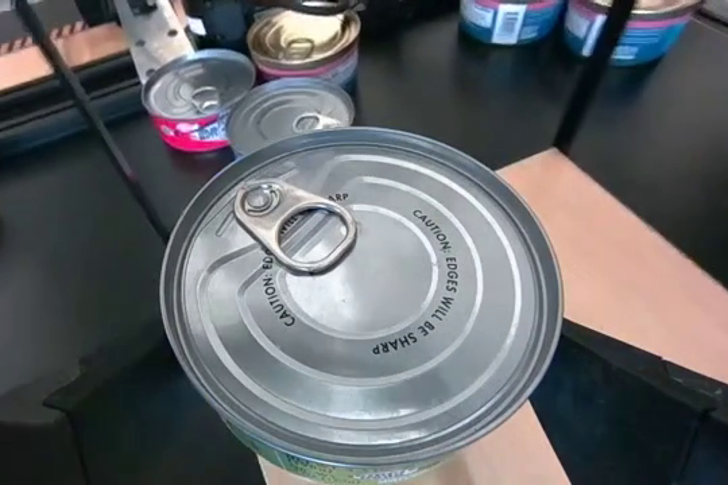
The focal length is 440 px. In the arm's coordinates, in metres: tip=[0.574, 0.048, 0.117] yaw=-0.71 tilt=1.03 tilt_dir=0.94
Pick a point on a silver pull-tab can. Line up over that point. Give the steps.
Silver pull-tab can: pixel (361, 297)
Where the gripper would land: (356, 322)
Gap right in the image: about 0.002 m
Gap up in the image: about -0.007 m (measured in the arm's xy plane; from this camera angle, the point appears above the landing spot)
Image right, in the arm's axes = (cos(yaw), sin(yaw)) = (cos(-0.71), sin(-0.71)) = (0.758, -0.652)
Image up, in the arm's axes = (-sin(yaw), cos(yaw)) = (0.652, 0.758)
Move = gap right * image right + gap up * image up = 0.002 * (0.758, -0.652) + (-0.007) * (0.652, 0.758) = (-0.003, -0.007) m
New position = tip + move = (0.574, 0.048) + (-0.003, -0.007) = (0.571, 0.041) m
Distance to move = sqrt((-0.003)^2 + (-0.007)^2) = 0.008 m
Lined up to begin with (within 0.02 m)? 0.008 < 0.02, so yes
